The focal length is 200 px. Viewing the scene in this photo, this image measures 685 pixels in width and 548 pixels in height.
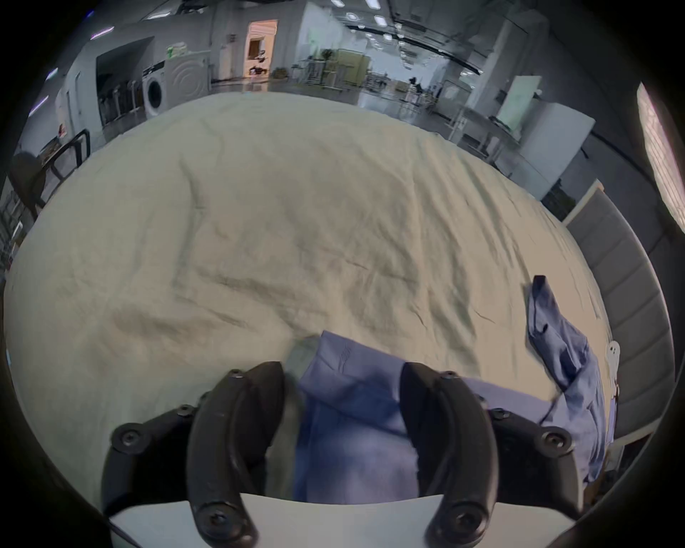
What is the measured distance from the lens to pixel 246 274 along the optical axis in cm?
13.1

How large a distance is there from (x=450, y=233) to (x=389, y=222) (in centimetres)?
8.4

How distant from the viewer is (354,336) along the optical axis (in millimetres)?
125

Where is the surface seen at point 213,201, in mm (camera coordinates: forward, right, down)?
(163, -125, -71)

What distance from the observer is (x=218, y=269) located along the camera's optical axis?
12.8 cm

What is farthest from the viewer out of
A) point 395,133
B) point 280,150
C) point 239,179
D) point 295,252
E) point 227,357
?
point 395,133

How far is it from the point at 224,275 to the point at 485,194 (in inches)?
18.76

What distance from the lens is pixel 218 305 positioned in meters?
0.11

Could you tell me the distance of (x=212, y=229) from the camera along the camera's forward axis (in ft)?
0.47

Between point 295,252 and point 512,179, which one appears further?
point 512,179

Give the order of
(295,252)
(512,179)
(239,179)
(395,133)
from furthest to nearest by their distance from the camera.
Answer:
(512,179)
(395,133)
(239,179)
(295,252)

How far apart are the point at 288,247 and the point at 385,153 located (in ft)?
0.88

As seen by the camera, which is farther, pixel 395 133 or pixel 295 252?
pixel 395 133

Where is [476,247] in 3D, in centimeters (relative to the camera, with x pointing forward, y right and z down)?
(21.8, 16.7, -3.4)

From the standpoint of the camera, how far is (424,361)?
0.13 metres

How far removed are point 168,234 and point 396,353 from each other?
0.676 ft

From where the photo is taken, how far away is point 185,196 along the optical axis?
0.523ft

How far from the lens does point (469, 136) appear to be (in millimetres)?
3737

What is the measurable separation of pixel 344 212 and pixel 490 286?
0.582 feet

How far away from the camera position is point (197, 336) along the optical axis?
0.10 metres

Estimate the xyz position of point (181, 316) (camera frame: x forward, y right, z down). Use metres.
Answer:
(0.104, -0.105, 0.027)

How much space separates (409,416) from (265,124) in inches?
17.93

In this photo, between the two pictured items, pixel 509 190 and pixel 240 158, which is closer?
pixel 240 158
